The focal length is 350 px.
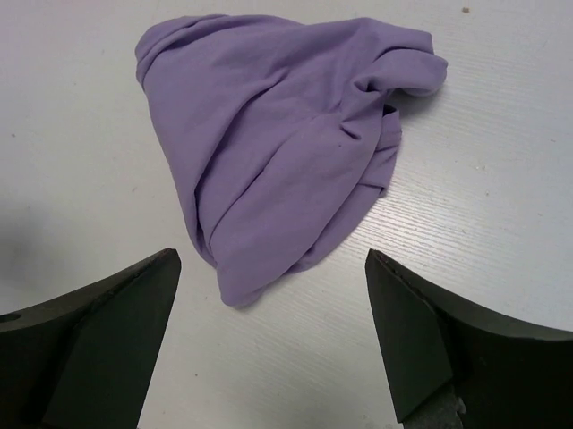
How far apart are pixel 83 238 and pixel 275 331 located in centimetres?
23.4

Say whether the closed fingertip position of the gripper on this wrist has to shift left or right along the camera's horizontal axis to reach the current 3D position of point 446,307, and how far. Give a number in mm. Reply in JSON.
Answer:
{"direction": "right", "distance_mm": 46}

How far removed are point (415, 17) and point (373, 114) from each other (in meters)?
0.131

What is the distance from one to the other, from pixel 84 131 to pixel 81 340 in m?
0.400

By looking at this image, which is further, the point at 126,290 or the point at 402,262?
the point at 402,262

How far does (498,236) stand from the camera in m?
0.281

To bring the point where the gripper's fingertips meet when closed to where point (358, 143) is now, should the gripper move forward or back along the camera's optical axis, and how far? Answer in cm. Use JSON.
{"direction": "forward", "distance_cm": 11.9}

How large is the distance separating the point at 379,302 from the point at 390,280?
1.8 centimetres

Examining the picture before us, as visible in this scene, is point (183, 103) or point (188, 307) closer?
point (183, 103)

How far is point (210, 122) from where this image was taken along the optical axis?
0.286 meters

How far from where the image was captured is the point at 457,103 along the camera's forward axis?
1.015 ft

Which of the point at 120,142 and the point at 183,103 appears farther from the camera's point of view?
the point at 120,142

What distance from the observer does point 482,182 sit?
29.2 cm

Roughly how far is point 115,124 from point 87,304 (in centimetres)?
36.7

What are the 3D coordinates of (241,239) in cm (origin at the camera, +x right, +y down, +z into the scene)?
(-3.7, 1.6, 28.4)

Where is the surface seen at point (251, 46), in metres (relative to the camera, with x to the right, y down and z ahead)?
(-0.030, -0.146, 0.294)

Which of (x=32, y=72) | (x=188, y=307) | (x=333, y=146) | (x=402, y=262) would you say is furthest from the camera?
(x=32, y=72)

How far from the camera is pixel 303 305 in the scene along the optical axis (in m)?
0.307

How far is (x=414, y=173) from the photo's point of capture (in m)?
0.306

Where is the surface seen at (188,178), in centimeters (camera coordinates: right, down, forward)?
(-8.1, -3.4, 28.7)

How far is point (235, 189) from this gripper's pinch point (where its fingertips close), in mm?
145

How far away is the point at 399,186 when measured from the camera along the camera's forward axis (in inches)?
12.09

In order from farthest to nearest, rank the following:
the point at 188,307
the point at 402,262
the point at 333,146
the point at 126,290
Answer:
1. the point at 188,307
2. the point at 402,262
3. the point at 333,146
4. the point at 126,290

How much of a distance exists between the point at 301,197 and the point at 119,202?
0.214 metres

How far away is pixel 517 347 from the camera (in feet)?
0.176

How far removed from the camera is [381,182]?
298 millimetres

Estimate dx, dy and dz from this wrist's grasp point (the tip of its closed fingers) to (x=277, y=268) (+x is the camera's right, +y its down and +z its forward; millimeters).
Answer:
(-1, 24, 146)
